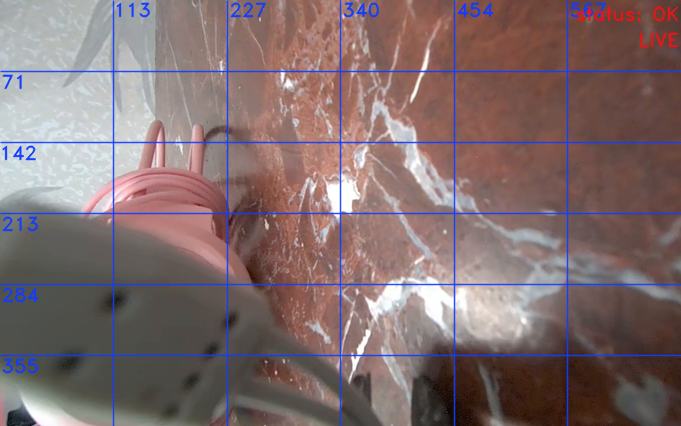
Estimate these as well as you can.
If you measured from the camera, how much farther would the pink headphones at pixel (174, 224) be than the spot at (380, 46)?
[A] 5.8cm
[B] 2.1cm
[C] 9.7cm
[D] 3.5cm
C
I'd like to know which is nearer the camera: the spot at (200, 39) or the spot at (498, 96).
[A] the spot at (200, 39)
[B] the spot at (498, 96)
B
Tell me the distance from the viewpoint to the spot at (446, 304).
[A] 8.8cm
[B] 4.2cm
A
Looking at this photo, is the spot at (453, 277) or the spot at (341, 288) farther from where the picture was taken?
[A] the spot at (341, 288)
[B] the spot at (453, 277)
A
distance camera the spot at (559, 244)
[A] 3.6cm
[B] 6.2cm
B
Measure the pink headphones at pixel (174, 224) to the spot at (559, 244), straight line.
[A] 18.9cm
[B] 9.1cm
A
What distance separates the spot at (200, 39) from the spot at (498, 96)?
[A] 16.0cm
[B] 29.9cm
B
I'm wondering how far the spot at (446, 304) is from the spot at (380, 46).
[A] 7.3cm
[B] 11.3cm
A
